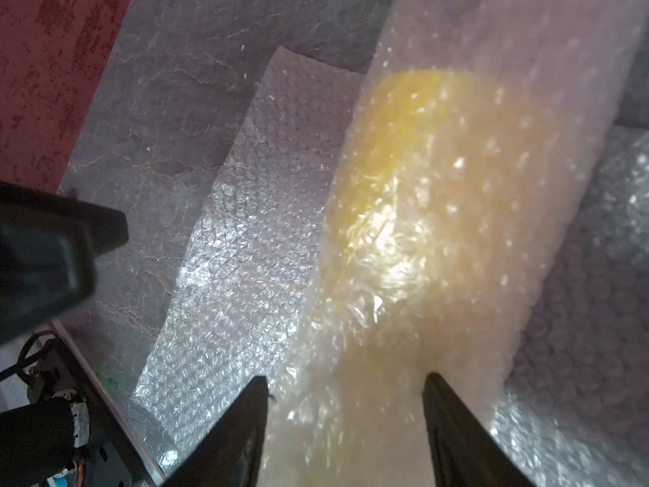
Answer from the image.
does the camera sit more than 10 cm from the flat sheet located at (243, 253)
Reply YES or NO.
YES

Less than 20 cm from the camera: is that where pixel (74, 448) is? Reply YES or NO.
NO

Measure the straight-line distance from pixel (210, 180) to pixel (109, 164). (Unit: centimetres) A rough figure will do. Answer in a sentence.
The direct distance between pixel (210, 180) and pixel (109, 164) works out to 18 cm.

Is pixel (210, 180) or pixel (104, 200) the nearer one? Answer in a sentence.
Between pixel (210, 180) and pixel (104, 200), the lens is nearest to pixel (210, 180).

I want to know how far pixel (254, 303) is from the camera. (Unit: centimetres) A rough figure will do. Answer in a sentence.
The picture puts pixel (254, 303) at a depth of 21 cm.

